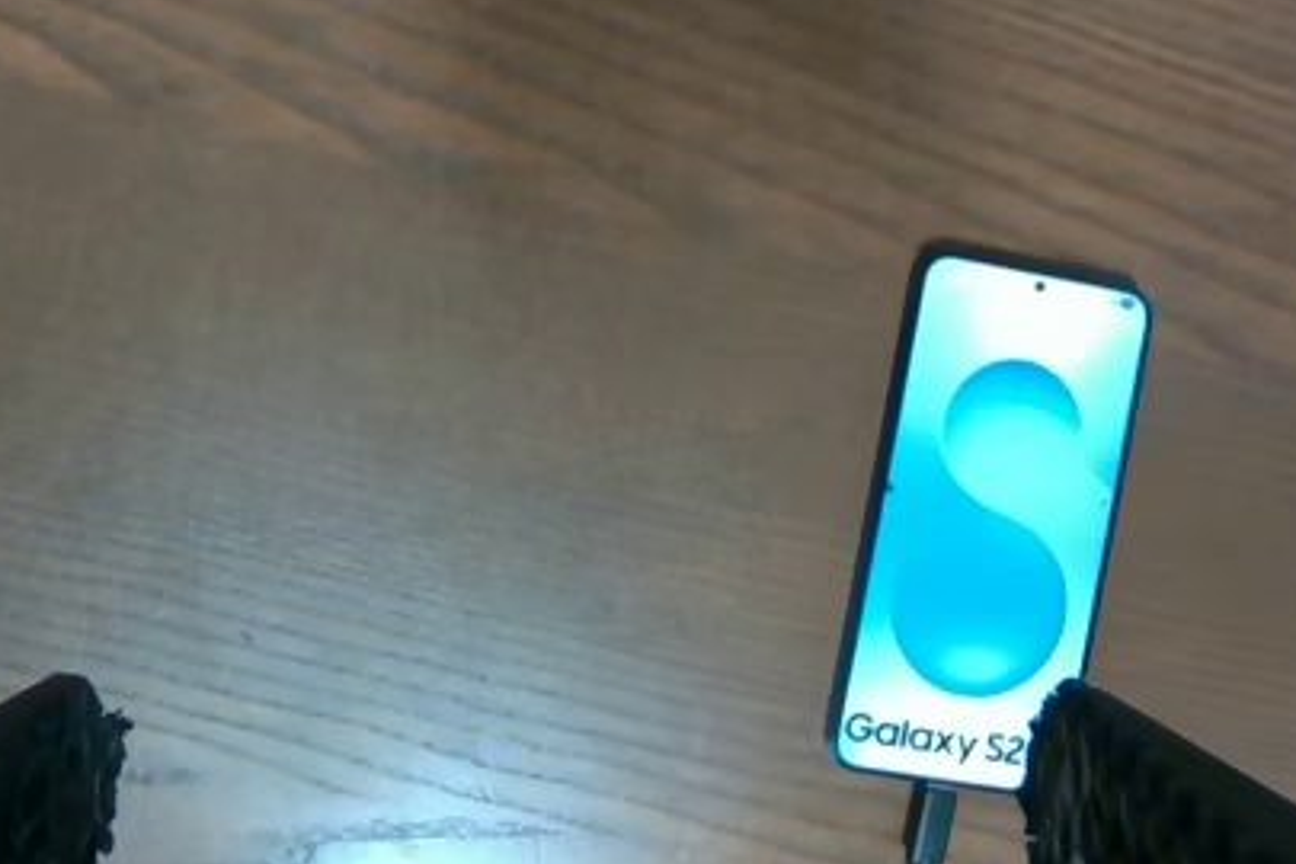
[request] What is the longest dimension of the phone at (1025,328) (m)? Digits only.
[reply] 0.160
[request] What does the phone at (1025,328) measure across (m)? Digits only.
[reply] 0.074
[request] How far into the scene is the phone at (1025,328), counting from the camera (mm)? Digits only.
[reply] 309
